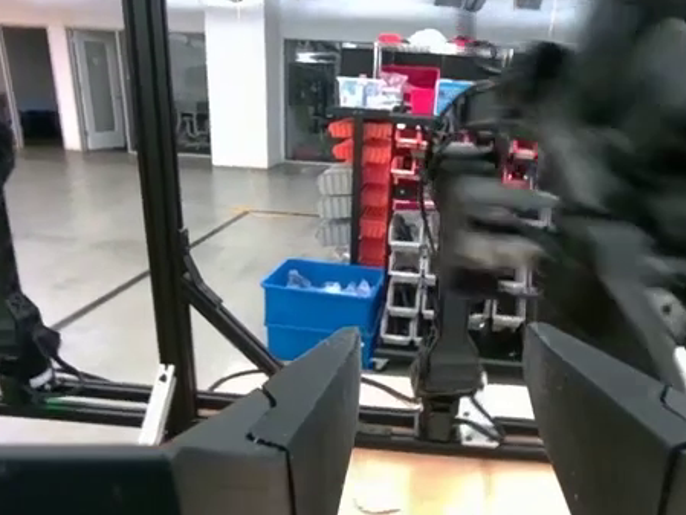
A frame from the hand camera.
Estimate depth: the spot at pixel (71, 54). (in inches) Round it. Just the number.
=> 220
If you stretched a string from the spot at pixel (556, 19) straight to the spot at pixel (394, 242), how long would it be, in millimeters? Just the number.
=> 3662
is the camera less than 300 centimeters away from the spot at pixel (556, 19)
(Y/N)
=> N
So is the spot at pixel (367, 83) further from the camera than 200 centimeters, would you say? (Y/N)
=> Y
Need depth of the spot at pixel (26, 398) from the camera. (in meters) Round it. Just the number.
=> 0.75
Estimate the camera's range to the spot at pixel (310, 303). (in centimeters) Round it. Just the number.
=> 233
